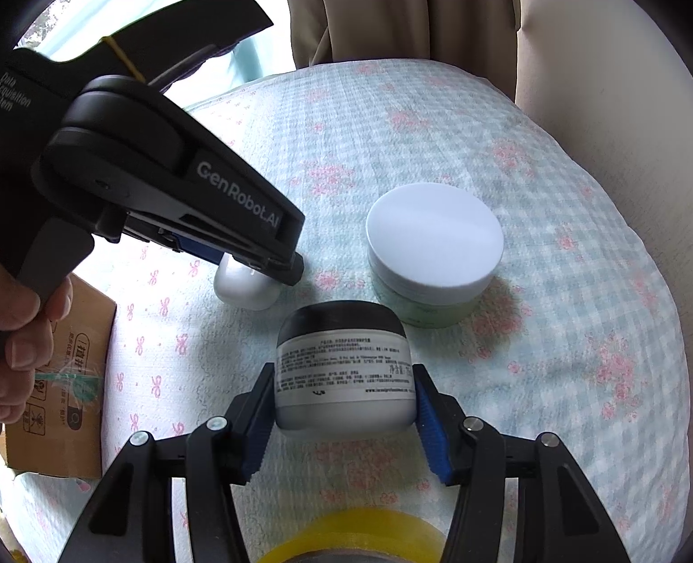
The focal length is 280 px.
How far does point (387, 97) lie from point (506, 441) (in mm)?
355

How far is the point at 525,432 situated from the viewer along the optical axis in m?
0.102

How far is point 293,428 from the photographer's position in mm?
81

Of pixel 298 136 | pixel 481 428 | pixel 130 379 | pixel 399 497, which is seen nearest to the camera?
pixel 481 428

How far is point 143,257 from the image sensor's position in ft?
0.683

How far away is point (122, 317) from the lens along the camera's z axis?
0.178m

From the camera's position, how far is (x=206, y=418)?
5.18 inches

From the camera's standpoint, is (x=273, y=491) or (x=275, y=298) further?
(x=275, y=298)

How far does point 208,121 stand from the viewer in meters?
0.347

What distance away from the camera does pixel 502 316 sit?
0.134 meters

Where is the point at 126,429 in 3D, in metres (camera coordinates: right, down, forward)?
(-0.161, 0.104, 0.130)

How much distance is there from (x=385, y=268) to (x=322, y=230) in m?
0.078

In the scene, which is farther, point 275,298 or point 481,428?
point 275,298

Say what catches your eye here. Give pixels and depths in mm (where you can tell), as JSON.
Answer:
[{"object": "white lid", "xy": [434, 245], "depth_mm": 121}, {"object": "yellow tape roll", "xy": [351, 539]}, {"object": "case", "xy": [244, 288], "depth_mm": 145}, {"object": "printed label", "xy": [342, 366], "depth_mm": 83}, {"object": "cardboard box", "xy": [64, 362]}]

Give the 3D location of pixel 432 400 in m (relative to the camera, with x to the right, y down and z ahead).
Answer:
(0.029, 0.039, 0.083)

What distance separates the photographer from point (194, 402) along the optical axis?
138 mm

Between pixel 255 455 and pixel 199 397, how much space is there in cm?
9.5

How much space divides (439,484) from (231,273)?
15.6cm
